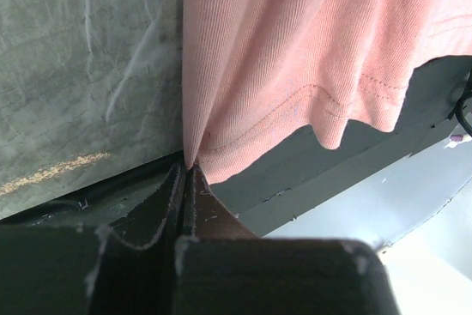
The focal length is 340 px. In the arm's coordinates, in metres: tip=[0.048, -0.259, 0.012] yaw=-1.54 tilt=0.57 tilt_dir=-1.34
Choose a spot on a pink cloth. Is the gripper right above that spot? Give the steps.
Pink cloth: at (312, 19)
Where the gripper would land: (183, 163)
Gap right in the image ≈ 0.055 m
Gap up in the image ≈ 0.057 m
Image right, in the arm's axes = (cos(yaw), sin(yaw)) = (cos(-1.54), sin(-1.54)) = (0.031, -1.000)
Image up, in the arm's axes = (-sin(yaw), cos(yaw)) = (1.000, 0.031)
Move = gap right × image right + gap up × image up = 0.055 × (0.031, -1.000) + 0.057 × (1.000, 0.031) = (0.059, -0.053) m
Goal = tip + move = (0.048, -0.259) + (0.059, -0.053) = (0.107, -0.312) m
Length of the move = √(0.059² + (-0.053)²) = 0.079 m
Lined up (within 0.02 m)? 0.079 ≥ 0.02, so no
